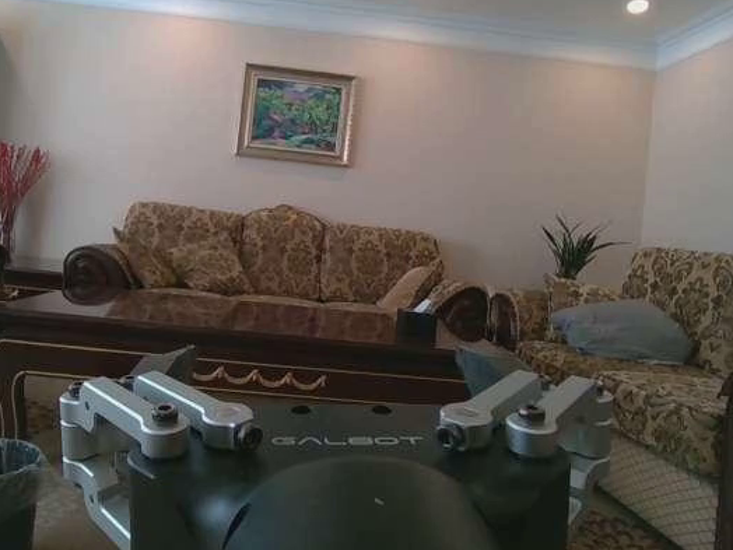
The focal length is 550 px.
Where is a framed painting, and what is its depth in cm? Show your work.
Pixel: (295, 112)
Edges: (240, 109), (351, 120)
Apparent size = sqrt((351 - 240)^2 + (120 - 109)^2) = 112 px
Real size ≈ 78.6 cm
Distance = focal length * real size / apparent size = 550 * 78.6 / 112 = 386.0 cm
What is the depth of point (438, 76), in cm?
392.8
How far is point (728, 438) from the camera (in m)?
1.331
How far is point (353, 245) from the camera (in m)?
3.543
